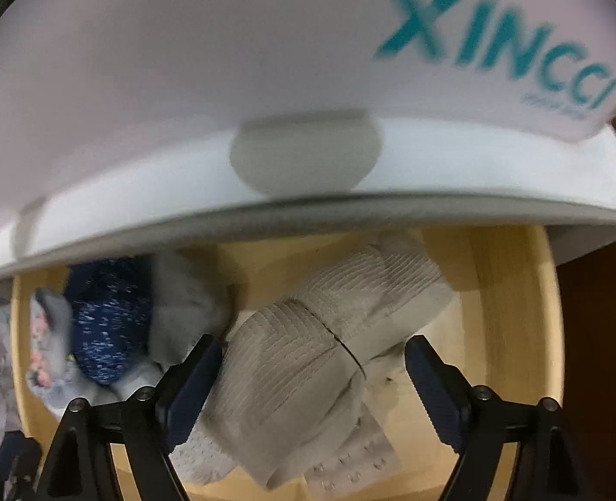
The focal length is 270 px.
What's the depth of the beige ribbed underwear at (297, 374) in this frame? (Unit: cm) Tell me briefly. Around 7.8 centimetres.
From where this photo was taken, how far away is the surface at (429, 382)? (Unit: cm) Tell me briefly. Close to 7.4 centimetres.
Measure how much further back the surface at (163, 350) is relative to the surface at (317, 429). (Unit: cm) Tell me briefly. Approximately 6.4 centimetres.
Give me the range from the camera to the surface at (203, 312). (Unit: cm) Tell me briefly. About 15.0 centimetres from the camera.
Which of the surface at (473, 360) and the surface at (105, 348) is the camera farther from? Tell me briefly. The surface at (473, 360) sits farther back.
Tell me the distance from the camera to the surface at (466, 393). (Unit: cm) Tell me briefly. 6.2 centimetres.
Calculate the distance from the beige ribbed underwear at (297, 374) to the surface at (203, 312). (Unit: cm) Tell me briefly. 9.4 centimetres
